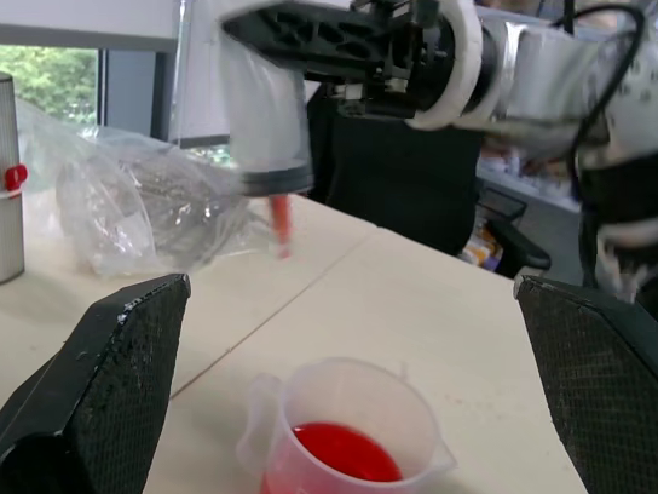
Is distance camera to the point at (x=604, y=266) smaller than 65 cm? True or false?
True.
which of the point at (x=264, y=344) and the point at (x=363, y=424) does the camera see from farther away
point at (x=264, y=344)
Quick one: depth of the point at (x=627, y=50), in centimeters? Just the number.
25.1
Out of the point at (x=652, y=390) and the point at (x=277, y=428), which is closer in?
point at (x=652, y=390)
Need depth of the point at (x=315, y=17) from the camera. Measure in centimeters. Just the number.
20.6
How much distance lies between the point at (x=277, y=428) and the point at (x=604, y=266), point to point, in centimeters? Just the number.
23.1
